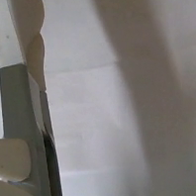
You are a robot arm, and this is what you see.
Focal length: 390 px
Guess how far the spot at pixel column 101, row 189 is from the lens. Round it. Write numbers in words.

Nineteen centimetres

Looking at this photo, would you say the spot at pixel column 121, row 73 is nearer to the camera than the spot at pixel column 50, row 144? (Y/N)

N

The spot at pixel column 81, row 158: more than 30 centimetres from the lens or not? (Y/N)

N

